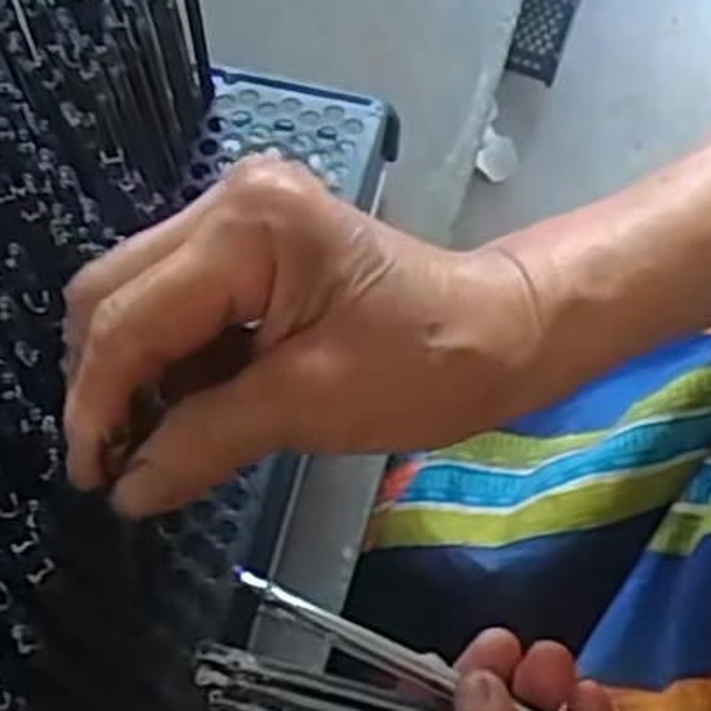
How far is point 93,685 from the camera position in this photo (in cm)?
33.3

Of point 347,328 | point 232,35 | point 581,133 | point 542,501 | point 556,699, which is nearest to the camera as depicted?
point 347,328

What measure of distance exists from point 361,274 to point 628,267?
72 millimetres

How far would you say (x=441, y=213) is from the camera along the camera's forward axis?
20.62 inches

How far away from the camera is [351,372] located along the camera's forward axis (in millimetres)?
256

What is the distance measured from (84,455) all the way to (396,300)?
0.273 ft

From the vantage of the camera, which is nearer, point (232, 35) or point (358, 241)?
point (358, 241)

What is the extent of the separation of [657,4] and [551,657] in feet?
3.764

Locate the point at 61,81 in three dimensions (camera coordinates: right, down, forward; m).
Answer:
(-0.093, -0.087, 0.357)

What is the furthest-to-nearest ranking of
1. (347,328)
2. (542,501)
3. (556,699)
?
1. (542,501)
2. (556,699)
3. (347,328)

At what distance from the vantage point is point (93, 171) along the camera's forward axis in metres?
0.340

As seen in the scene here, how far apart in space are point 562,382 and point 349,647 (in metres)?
0.110

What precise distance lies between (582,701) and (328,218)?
166 mm

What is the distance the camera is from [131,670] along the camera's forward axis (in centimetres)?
33.9

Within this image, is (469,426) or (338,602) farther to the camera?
(338,602)

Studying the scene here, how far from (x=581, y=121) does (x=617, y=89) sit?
63 mm

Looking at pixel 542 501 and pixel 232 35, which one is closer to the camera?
pixel 542 501

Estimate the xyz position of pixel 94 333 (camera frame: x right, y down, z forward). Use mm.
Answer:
(-60, -5, 259)

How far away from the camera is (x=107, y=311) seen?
0.261 m

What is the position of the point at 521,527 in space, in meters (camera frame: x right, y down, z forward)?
(0.064, 0.066, 0.429)

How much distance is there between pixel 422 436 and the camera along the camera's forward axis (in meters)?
0.275

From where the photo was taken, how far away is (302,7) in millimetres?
583

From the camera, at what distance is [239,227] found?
25.1cm
